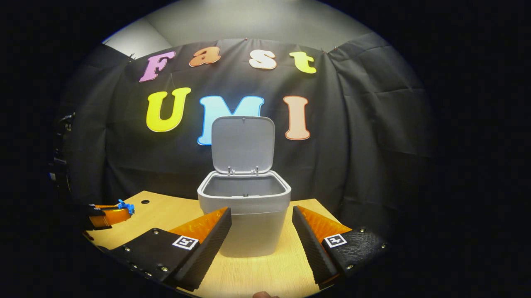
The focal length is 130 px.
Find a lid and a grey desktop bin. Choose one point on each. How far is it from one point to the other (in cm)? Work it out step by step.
Lid: at (242, 133), depth ≈ 39.4 cm
Grey desktop bin: at (242, 186), depth ≈ 42.3 cm
Gap in the image plane ≈ 19.7 cm
Depth gap = 42.3 − 39.4 = 2.9 cm
Distance = √(gap in the image plane² + depth gap²) = √(19.7² + 2.9²) = 19.9 cm
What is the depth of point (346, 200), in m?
0.722
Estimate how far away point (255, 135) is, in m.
0.406
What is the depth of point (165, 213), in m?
0.425
